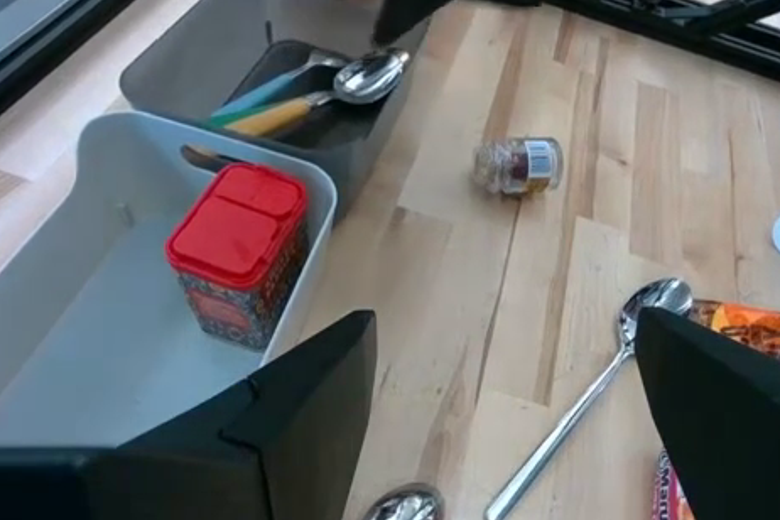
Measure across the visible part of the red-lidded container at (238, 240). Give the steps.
Physical size ≈ 9.6 cm
Edge pixels: (202, 328), (272, 169)
Size in the image = √((272 − 202)² + (328 − 169)²) = 174 px
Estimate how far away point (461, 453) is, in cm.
30.4
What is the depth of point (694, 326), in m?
0.09
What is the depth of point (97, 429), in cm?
27.1
